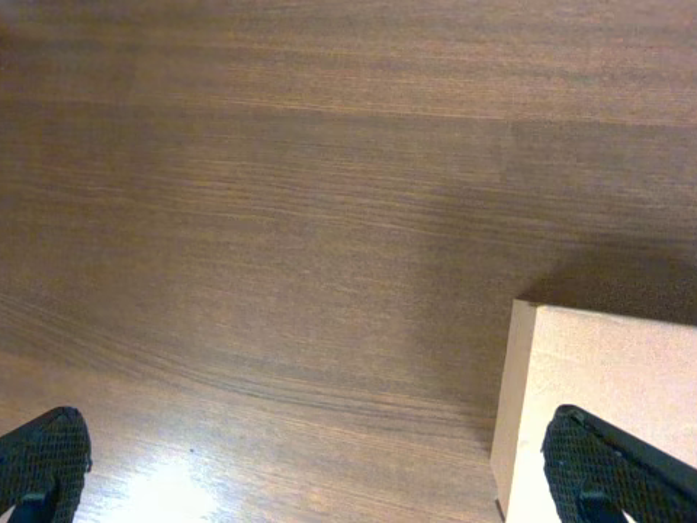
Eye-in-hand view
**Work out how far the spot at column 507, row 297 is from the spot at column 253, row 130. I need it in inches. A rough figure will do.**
The spot at column 507, row 297 and the spot at column 253, row 130 are 11 inches apart.

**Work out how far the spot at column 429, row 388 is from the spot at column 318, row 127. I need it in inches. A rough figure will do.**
The spot at column 429, row 388 and the spot at column 318, row 127 are 10 inches apart.

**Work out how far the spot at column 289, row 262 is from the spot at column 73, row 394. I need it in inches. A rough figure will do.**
The spot at column 289, row 262 and the spot at column 73, row 394 are 11 inches apart.

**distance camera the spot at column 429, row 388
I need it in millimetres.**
The distance between the lens and the spot at column 429, row 388 is 401 millimetres.

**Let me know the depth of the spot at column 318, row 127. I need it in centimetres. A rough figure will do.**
Relative to the camera, the spot at column 318, row 127 sits at a depth of 44 centimetres.

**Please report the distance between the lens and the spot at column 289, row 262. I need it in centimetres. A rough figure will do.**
In this image, the depth of the spot at column 289, row 262 is roughly 43 centimetres.

